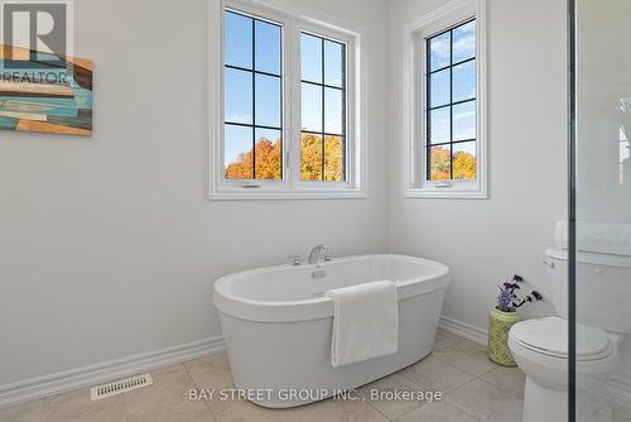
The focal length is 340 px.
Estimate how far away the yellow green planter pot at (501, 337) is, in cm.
213.4
